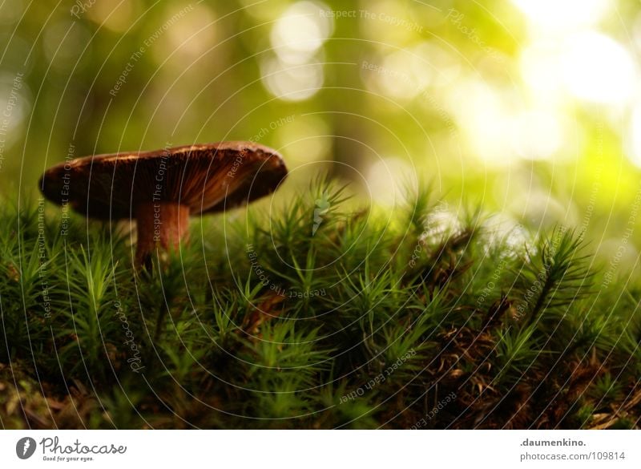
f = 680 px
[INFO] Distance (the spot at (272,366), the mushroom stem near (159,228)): 0.066 meters
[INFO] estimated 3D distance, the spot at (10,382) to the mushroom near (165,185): 0.069 meters
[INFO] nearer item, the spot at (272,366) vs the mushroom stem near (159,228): the spot at (272,366)
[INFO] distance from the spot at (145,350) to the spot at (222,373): 0.019 meters
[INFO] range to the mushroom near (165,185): 0.198 meters
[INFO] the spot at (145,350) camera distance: 0.161 meters
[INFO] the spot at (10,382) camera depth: 0.154 meters
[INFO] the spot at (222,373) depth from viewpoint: 0.161 meters
